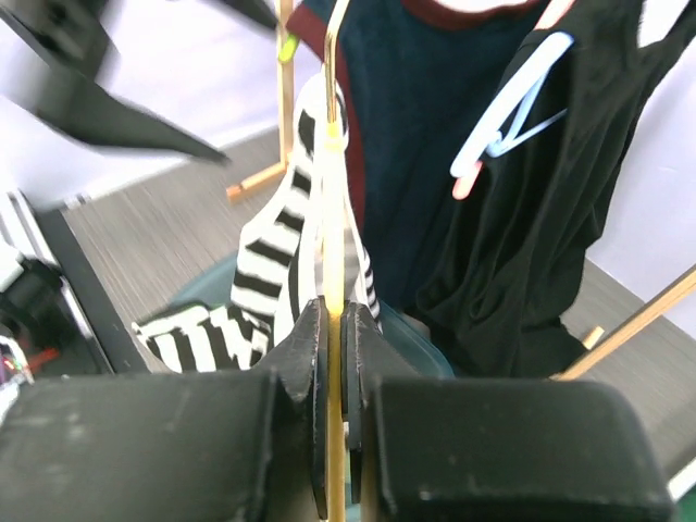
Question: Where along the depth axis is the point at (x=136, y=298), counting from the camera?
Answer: about 25.1 inches

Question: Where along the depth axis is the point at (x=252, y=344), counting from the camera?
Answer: about 18.0 inches

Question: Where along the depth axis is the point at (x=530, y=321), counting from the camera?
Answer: about 23.1 inches

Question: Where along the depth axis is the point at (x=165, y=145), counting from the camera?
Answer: about 9.1 inches

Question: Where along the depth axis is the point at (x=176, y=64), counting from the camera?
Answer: about 30.0 inches

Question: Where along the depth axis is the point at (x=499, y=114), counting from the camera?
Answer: about 9.0 inches

